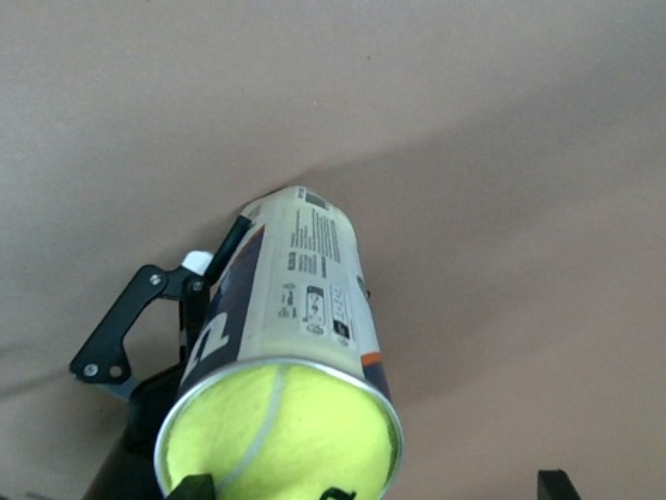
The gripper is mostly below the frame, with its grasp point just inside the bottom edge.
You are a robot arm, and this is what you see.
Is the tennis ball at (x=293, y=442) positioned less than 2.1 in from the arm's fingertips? Yes
